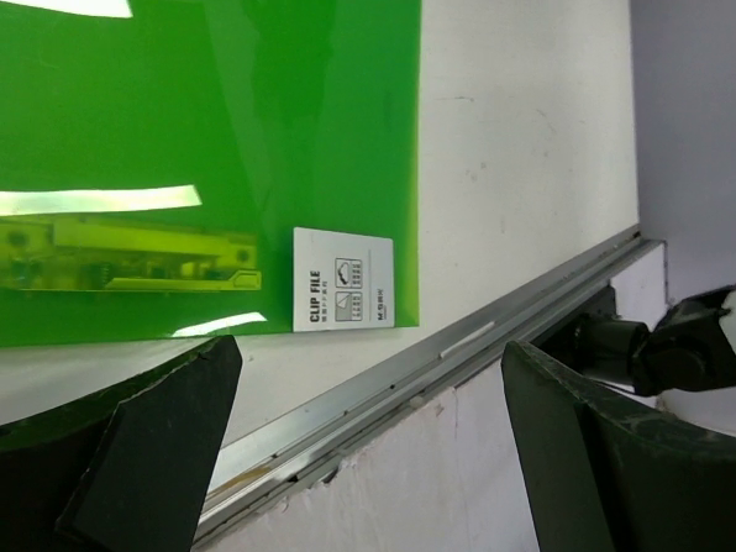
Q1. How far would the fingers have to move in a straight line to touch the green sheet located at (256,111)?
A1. 0.144 metres

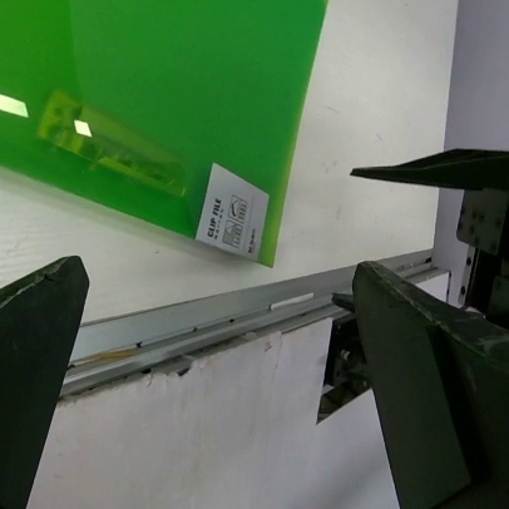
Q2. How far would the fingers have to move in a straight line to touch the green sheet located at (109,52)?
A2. 0.166 metres

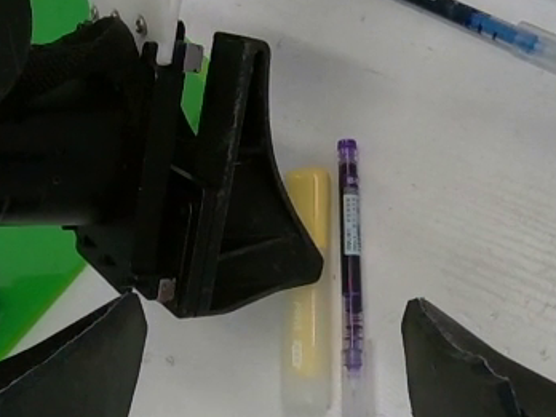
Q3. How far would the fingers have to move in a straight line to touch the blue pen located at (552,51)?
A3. 0.209 metres

